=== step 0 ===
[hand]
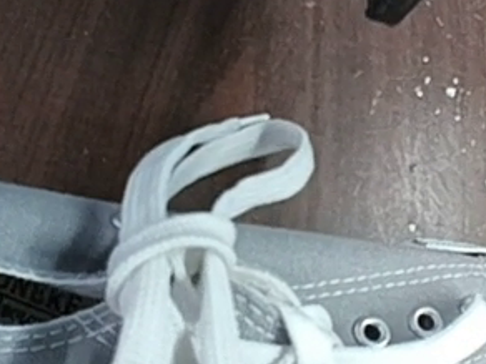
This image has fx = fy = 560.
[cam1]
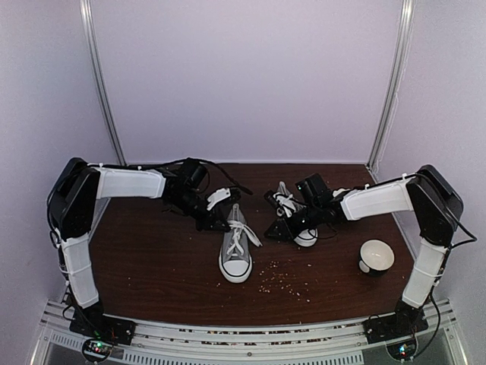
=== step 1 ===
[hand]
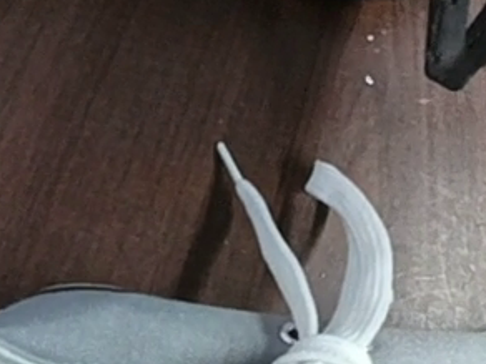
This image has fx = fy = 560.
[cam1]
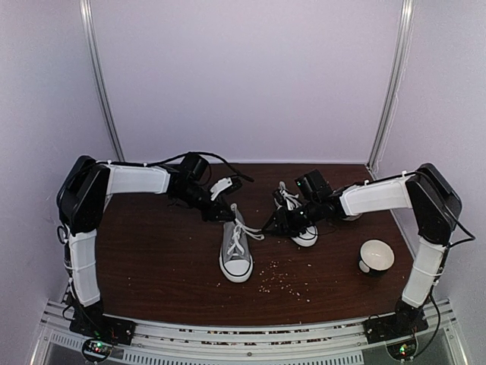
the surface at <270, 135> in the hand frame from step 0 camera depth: 18.0 cm
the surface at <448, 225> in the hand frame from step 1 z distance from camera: 20.5 cm
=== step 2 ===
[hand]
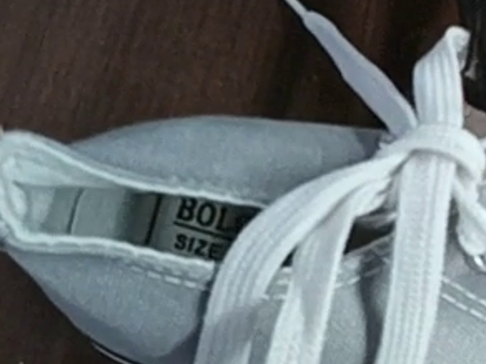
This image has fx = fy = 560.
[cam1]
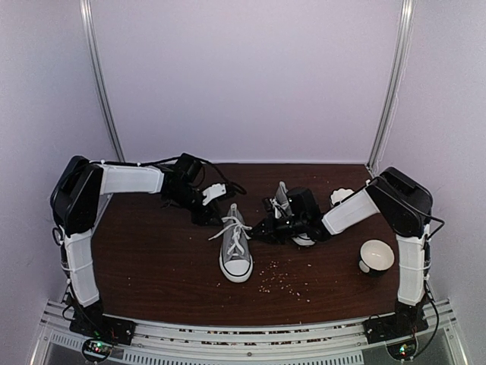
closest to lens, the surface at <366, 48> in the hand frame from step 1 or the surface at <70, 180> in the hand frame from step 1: the surface at <70, 180> in the hand frame from step 1
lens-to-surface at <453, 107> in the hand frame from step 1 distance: 22.6 cm
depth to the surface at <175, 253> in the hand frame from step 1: 18.0 cm
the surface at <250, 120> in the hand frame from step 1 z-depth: 20.3 cm
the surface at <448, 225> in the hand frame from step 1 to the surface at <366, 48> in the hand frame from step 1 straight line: 8.0 cm
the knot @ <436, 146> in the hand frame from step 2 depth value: 9.8 cm
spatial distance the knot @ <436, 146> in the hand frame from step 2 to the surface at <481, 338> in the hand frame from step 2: 4.3 cm
